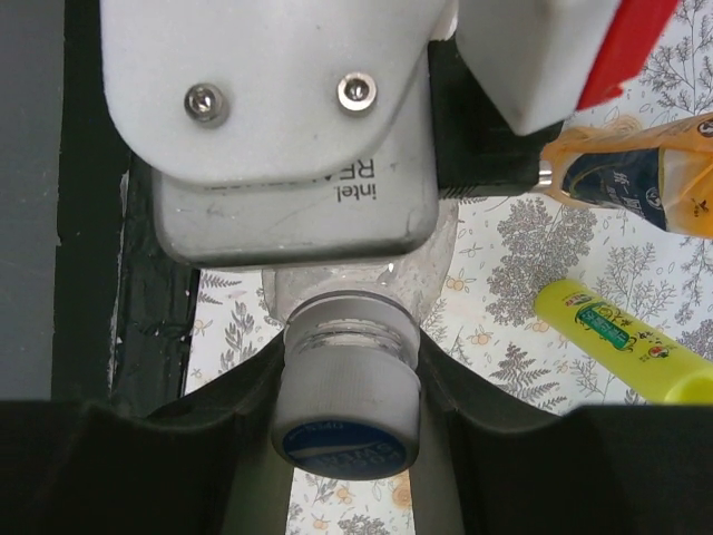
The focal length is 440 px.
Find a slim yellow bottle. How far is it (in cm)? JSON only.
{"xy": [650, 361], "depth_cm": 27.1}
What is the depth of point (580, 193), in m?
0.32
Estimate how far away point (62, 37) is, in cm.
33.7
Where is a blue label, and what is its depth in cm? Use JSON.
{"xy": [340, 450], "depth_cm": 8.6}
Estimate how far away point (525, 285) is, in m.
0.41
